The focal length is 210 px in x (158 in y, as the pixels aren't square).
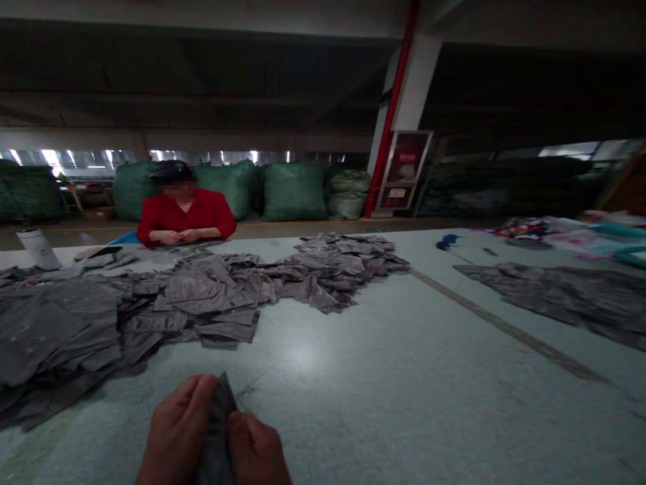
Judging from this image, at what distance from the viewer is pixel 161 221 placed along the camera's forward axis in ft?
2.980

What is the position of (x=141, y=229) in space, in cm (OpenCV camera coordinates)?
(-91.2, -8.7, 85.2)

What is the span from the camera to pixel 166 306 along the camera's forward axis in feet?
1.451

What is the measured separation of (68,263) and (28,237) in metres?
0.196

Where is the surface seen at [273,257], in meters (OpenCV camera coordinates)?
(-0.231, 0.093, 0.941)

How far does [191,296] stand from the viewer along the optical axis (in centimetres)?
50.2

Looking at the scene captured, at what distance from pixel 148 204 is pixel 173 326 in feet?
3.012

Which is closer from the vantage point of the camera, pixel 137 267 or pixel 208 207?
pixel 137 267

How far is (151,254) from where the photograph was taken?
0.822 metres

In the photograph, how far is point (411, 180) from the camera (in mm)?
5763

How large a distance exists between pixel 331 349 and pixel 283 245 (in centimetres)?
72.0

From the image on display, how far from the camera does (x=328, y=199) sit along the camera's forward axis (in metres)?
5.391

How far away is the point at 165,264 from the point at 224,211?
50.0cm

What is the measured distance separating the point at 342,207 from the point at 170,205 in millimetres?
4575

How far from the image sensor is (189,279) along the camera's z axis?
0.557m

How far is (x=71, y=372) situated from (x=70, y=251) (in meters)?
0.998

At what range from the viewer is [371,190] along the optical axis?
5.342m

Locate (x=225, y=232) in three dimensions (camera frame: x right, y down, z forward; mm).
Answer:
(-540, -75, 1062)

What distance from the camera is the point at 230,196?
4.156 m
